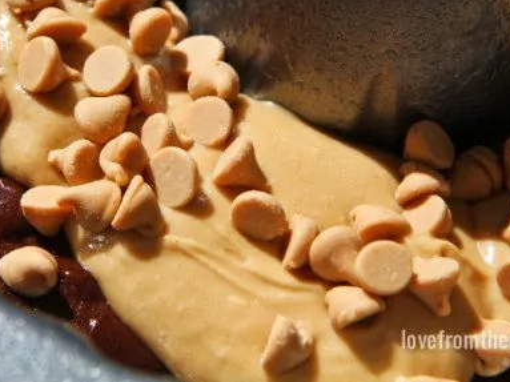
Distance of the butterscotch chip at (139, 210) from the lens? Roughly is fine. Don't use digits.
thirty-one centimetres
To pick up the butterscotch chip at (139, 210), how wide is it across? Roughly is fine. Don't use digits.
one centimetre
